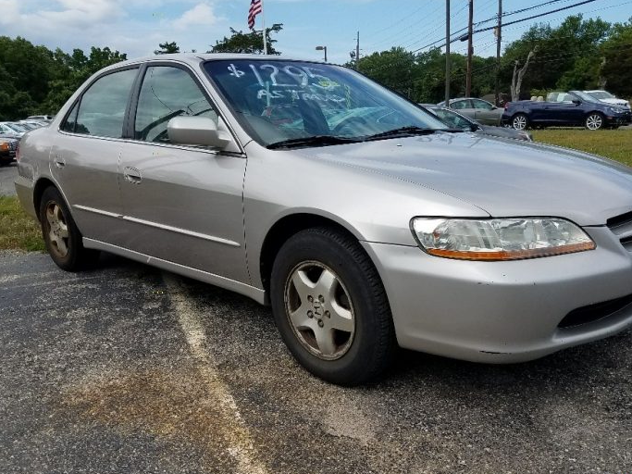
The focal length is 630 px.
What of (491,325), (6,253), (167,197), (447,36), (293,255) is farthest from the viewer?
(447,36)

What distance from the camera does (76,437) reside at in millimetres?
2345

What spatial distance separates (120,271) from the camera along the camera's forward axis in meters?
4.68

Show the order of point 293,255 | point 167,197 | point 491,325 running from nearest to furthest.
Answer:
point 491,325
point 293,255
point 167,197

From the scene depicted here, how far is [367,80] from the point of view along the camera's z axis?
4020mm

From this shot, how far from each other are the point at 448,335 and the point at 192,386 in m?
1.15

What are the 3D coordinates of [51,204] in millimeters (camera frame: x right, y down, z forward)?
(-1935, -240, 4652)

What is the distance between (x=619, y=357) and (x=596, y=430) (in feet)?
2.39

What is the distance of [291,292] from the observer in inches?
110

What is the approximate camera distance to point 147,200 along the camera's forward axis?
3538 millimetres

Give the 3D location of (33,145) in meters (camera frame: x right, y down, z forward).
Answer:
(-2.10, -0.68, 4.74)

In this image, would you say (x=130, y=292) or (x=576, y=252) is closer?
(x=576, y=252)

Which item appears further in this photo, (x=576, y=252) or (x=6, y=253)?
(x=6, y=253)

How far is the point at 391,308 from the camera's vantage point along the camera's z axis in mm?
2390

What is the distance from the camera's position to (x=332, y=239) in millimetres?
2542

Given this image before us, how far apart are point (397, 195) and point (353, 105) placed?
49.5 inches

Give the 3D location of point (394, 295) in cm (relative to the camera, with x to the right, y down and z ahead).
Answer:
(30, 22, 236)

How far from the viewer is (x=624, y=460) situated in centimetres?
205

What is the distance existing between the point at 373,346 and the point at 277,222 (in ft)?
2.39

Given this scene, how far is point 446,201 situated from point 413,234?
174 mm

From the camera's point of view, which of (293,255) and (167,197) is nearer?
(293,255)

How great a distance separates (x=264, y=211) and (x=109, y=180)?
1.44 m

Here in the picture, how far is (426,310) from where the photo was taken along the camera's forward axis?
2296 millimetres
